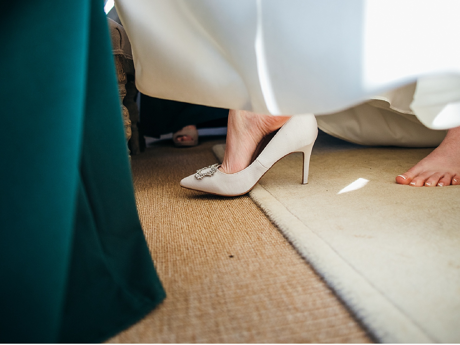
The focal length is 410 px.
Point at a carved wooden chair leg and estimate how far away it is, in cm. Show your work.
Location: (132, 114)
Edges: (129, 74), (136, 154)
Size in pixels = √((136 − 129)² + (154 − 74)²) = 80 px
Actual size ≈ 21.7 cm
Distance = focal length × actual size ÷ size in pixels = 410 × 21.7 ÷ 80 = 111.2 cm
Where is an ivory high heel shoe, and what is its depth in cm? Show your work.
Location: (265, 159)
Edges: (183, 186), (317, 130)
Size in pixels = √((317 − 183)² + (186 − 130)²) = 145 px
Actual size ≈ 21.6 cm
Distance = focal length × actual size ÷ size in pixels = 410 × 21.6 ÷ 145 = 61.1 cm
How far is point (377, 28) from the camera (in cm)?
33.7
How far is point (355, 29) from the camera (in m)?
0.34
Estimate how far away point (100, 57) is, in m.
0.34
